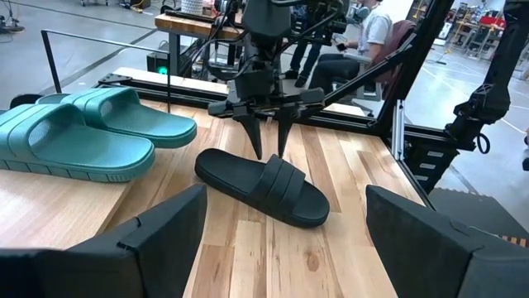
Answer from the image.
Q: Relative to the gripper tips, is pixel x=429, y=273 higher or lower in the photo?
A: lower
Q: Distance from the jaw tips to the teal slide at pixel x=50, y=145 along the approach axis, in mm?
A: 242
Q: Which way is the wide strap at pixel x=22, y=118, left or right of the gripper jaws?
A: left
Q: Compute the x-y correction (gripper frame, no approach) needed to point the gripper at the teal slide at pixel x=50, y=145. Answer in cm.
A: left: 30.2, down: 5.9
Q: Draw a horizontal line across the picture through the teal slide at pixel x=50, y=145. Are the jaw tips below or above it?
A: below
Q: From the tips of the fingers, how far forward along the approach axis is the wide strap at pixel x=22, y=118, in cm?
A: 24.6
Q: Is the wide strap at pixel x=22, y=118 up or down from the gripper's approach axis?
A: down
